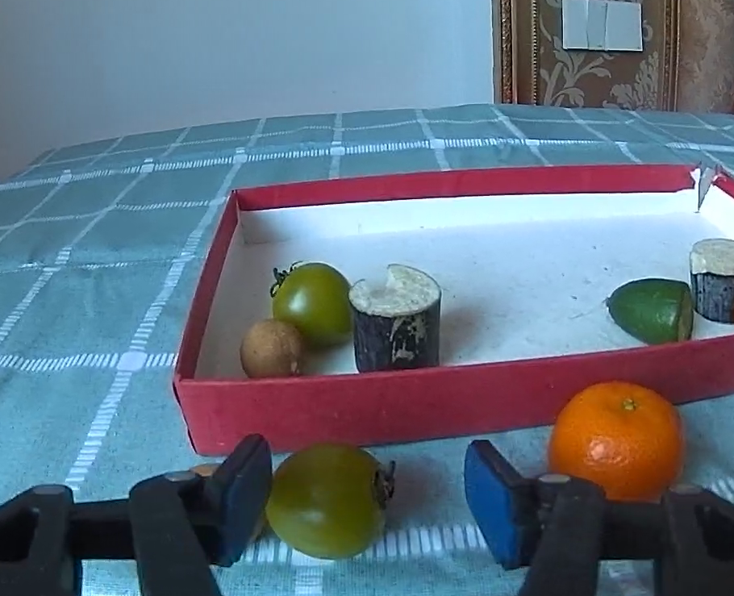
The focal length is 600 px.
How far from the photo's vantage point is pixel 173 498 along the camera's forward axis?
0.301 ft

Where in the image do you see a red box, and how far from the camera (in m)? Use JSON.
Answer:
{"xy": [535, 393], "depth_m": 0.192}

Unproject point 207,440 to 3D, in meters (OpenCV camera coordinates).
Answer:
(-0.054, 0.048, 0.194)

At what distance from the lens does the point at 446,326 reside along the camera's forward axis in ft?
0.867

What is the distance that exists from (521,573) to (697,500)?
8.2cm

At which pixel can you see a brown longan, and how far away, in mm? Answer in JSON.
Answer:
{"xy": [273, 348], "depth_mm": 219}

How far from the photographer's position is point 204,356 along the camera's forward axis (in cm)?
22.4

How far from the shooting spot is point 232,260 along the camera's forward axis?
1.009 feet

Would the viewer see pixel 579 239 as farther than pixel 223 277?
Yes

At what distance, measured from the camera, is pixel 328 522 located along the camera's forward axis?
0.484 feet

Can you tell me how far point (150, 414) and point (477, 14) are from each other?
82.8 centimetres

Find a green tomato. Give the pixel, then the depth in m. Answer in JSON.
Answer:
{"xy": [310, 303], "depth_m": 0.238}

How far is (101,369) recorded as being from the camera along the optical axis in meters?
0.253

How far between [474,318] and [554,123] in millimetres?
413

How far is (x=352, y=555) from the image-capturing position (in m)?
0.154

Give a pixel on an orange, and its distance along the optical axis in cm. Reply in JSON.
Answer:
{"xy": [617, 440], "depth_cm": 15.6}

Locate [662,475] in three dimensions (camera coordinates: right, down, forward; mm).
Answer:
(85, 51, 153)

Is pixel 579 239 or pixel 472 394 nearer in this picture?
pixel 472 394

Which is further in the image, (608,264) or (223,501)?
(608,264)

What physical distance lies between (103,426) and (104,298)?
0.111 m

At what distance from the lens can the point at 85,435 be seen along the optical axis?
0.698ft
